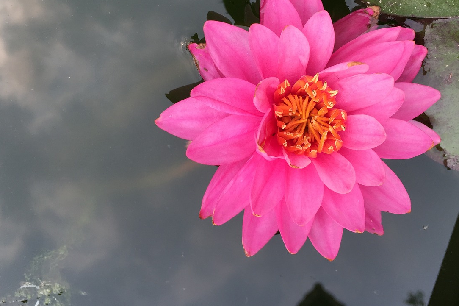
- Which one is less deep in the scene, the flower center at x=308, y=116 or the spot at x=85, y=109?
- the flower center at x=308, y=116
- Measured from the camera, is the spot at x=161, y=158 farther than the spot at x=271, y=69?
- yes
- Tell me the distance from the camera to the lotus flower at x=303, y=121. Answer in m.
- approx. 0.176m
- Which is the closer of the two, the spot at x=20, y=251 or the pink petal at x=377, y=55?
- the pink petal at x=377, y=55
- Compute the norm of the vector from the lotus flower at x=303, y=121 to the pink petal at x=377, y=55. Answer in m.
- approx. 0.044m
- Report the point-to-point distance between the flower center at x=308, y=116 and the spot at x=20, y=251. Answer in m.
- approx. 0.195m
